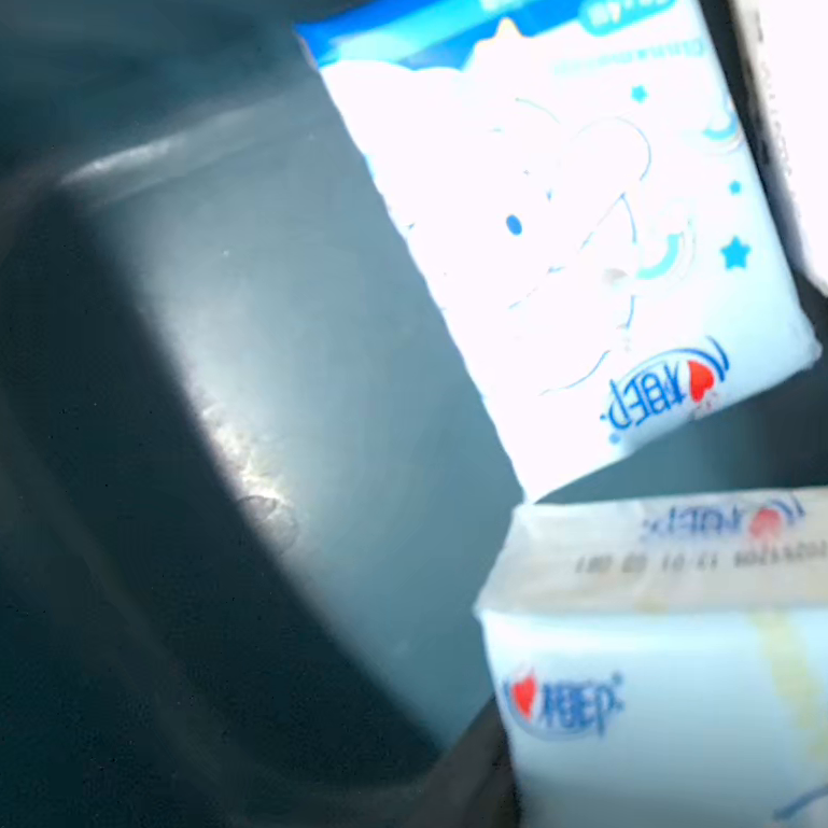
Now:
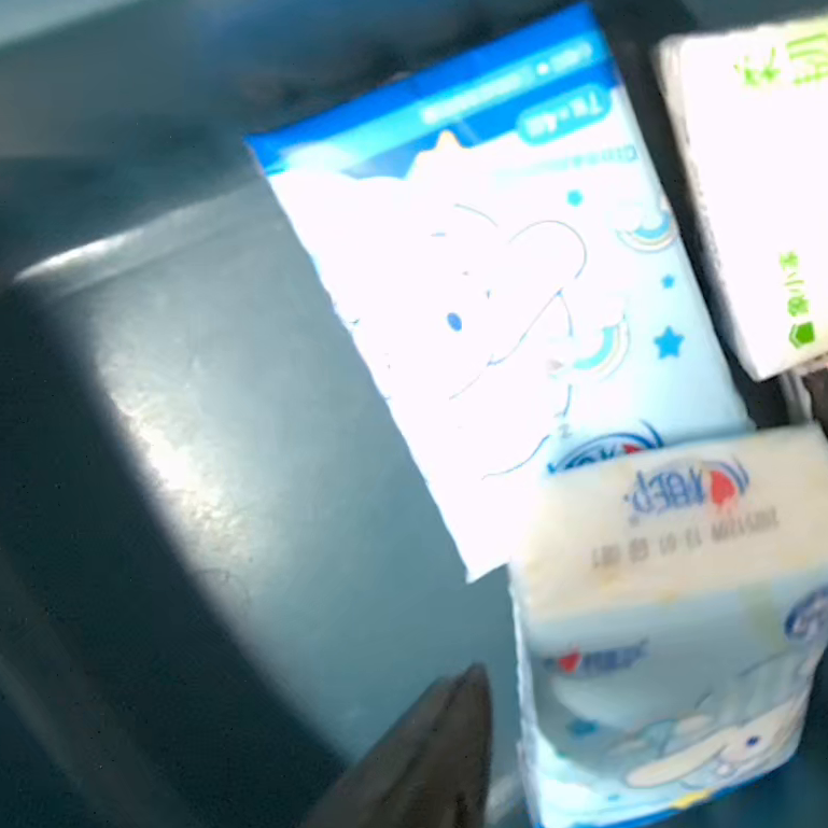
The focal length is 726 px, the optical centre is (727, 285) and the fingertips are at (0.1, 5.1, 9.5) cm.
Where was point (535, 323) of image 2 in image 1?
[597, 228]
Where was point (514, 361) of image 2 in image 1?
[574, 268]
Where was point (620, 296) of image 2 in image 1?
[686, 201]
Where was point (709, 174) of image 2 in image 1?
[776, 77]
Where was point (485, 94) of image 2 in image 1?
out of view
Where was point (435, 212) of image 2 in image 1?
[493, 106]
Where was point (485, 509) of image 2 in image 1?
[543, 427]
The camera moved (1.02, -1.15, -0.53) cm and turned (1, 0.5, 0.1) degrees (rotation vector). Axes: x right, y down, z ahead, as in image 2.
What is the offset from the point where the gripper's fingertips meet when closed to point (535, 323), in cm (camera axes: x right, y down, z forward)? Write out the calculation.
Match in image 1: (597, 228)
Lens distortion: small
With the camera's turn undone = (597, 228) rotated by (-1, -0.5, -0.1) degrees = (591, 241)
Shift in y = 241 - 323 = -82 px
Pixels from centre = 241 - 285 = -44 px
Depth = (focal length * move down - pixels from centre * move ahead) / shift = (726 * (-1.15) - (-44) * (-0.53)) / (-82) = (-834.9 - 23.32) / (-82) = -858.22 / (-82) = 10.5 cm
Right of the camera = (x - centre x) * depth / focal length = (535 - 727) * 10.5 / 726 = -2.8 cm
Down from the camera = (y - centre y) * depth / focal length = (323 - 285) * 10.5 / 726 = 0.5 cm
Offset = (right, down, depth) - fingertips = (-2.8, 0.5, 10.5) - (0.1, 5.1, 9.5) = (-2.9, -4.6, 1.0) cm
Between the fingers? no
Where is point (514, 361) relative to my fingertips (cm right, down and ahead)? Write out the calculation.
Match in image 1: (574, 268)
Lens distortion: small
With the camera's turn undone = (574, 268) rotated by (-1, -0.5, -0.1) degrees = (567, 281)
Shift in y = 281 - 361 = -80 px
Pixels from centre = 281 - 285 = -4 px
Depth = (focal length * move down - pixels from centre * move ahead) / shift = (726 * (-1.15) - (-4) * (-0.53)) / (-80) = (-834.9 - 2.12) / (-80) = -837.02 / (-80) = 10.5 cm
Right of the camera = (x - centre x) * depth / focal length = (514 - 727) * 10.5 / 726 = -3.1 cm
Down from the camera = (y - centre y) * depth / focal length = (361 - 285) * 10.5 / 726 = 1.1 cm
Offset = (right, down, depth) - fingertips = (-3.1, 1.1, 10.5) - (0.1, 5.1, 9.5) = (-3.2, -4.0, 1.0) cm
Between the fingers? no
